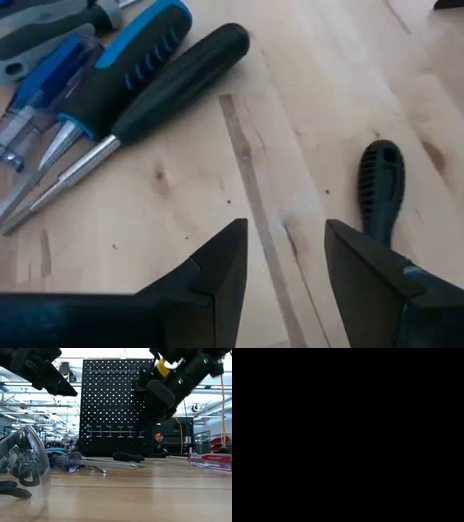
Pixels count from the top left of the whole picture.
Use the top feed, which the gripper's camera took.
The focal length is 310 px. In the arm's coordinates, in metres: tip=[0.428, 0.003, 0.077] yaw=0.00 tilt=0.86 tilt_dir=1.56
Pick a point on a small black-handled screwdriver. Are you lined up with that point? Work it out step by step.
Small black-handled screwdriver: at (380, 188)
Going straight down, the gripper lands at: (276, 273)
Gap right in the picture ≈ 0.060 m
Gap up in the picture ≈ 0.044 m
Picture right, in the arm's axes = (cos(yaw), sin(yaw)) = (cos(0.00), sin(0.00)) = (1.000, 0.000)
Picture up, in the arm's axes = (-sin(yaw), cos(yaw)) = (0.000, 1.000)
Move = gap right × picture right + gap up × picture up = 0.060 × (1.000, 0.000) + 0.044 × (0.000, 1.000) = (0.060, 0.044) m
Target = tip + move = (0.428, 0.003) + (0.060, 0.044) = (0.488, 0.047) m
Distance to move = √(0.060² + 0.044²) = 0.074 m
Lined up (within 0.02 m)? 0.074 ≥ 0.02, so no
